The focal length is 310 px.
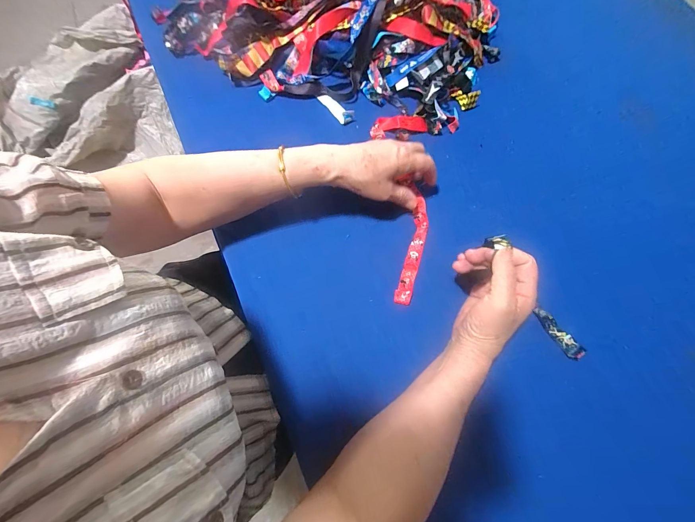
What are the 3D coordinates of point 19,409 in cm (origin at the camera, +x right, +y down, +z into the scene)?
(-17.3, 7.8, 16.2)

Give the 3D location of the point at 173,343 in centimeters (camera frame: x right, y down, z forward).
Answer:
(-13.2, 6.2, 23.2)

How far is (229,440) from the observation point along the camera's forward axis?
9.01 inches

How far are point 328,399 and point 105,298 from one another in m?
0.308

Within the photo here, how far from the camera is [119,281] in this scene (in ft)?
0.707

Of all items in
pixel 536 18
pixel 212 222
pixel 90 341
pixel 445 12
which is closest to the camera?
pixel 90 341

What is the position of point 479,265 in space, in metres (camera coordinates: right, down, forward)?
(0.160, 0.006, 0.371)

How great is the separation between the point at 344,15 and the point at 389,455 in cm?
60.1

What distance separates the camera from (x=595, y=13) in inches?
24.86

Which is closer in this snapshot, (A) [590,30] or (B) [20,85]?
(A) [590,30]

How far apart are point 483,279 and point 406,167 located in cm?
17.5

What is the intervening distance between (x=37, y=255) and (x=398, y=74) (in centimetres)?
51.6

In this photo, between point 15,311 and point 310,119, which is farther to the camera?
point 310,119

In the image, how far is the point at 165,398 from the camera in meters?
0.213

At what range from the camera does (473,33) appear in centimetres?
53.4

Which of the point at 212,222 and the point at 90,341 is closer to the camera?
the point at 90,341

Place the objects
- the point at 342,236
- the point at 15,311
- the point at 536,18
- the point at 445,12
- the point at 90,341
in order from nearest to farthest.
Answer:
the point at 15,311, the point at 90,341, the point at 342,236, the point at 445,12, the point at 536,18

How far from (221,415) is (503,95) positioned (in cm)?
63.7

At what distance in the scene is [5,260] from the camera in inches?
6.98

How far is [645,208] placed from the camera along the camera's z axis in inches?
19.59

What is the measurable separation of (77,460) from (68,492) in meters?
0.014

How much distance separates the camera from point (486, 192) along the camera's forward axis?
52.7cm

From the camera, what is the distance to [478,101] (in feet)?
1.714
